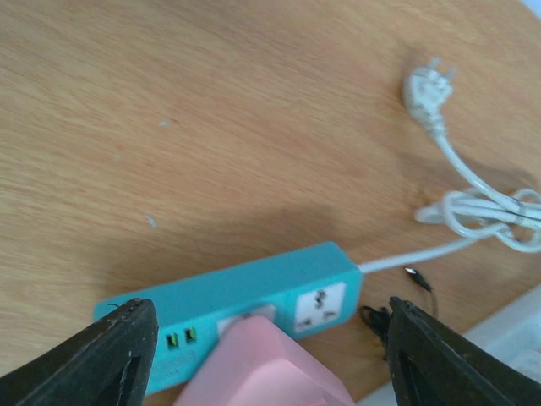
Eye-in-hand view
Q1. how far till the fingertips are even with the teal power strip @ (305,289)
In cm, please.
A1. Counting only the direction the gripper points, the teal power strip @ (305,289) is ahead of the jaw tips by 8.3 centimetres.

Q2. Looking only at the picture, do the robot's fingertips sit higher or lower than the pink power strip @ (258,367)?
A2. The robot's fingertips are higher in the picture.

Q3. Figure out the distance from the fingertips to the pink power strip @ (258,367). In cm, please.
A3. Straight-line range from the fingertips to the pink power strip @ (258,367): 7.8 centimetres.

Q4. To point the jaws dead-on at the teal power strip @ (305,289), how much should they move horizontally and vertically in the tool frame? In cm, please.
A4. To center the teal power strip @ (305,289) on the tool axis, the gripper moves 2.0 centimetres right and 6.1 centimetres down.

